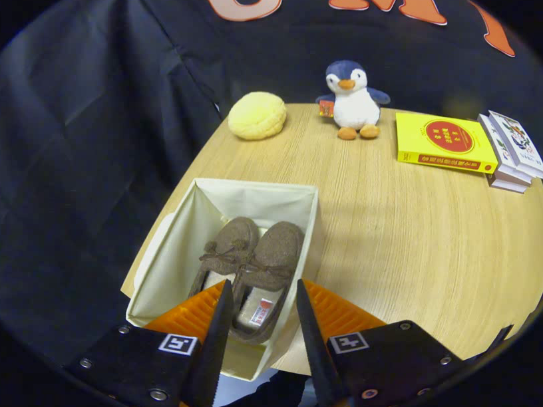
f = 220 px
Does the yellow bun-shaped cushion fit in 7.6 centimetres of space side to side? Write 1 for yes and 0 for no. 0
